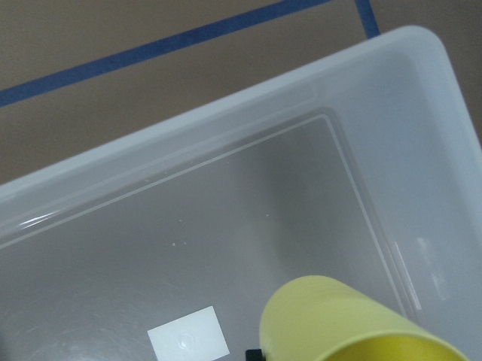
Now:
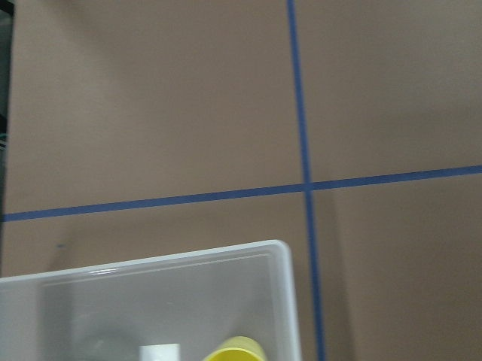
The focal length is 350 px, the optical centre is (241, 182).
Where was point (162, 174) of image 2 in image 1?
[79, 12]
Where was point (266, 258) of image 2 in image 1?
[317, 124]
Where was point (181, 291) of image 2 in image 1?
[183, 220]
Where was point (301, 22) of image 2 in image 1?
out of view
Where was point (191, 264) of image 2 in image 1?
[187, 168]
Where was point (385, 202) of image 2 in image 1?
out of view
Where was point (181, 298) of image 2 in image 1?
[185, 233]
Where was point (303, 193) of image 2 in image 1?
out of view
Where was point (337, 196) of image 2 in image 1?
out of view
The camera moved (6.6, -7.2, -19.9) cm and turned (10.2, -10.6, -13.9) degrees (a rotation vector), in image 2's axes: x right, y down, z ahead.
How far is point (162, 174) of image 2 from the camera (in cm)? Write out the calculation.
Same point in image 1: (79, 12)
Lens distortion: small
Without the rotation = (79, 12) rotated by (-10.2, 10.6, 13.9) degrees = (192, 68)
Shift in y = 68 - 174 = -106 px
Pixels from centre = 68 - 182 = -114 px
Depth = (focal length × move down - pixels from centre × move ahead) / shift = (350 × (-7.2) - (-114) × (-19.9)) / (-106) = (-2520 - 2268.6) / (-106) = -4788.6 / (-106) = 45.2 cm
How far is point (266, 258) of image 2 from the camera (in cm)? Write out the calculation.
Same point in image 1: (317, 124)
Lens distortion: small
Without the rotation = (317, 124) rotated by (-10.2, 10.6, 13.9) degrees = (392, 214)
Shift in x = 392 - 266 = 126 px
Pixels from centre = 392 - 241 = 151 px
Depth = (focal length × move right - pixels from centre × move ahead) / shift = (350 × 6.6 - 151 × (-19.9)) / 126 = (2310 - (-3004.9)) / 126 = 5314.9 / 126 = 42.2 cm
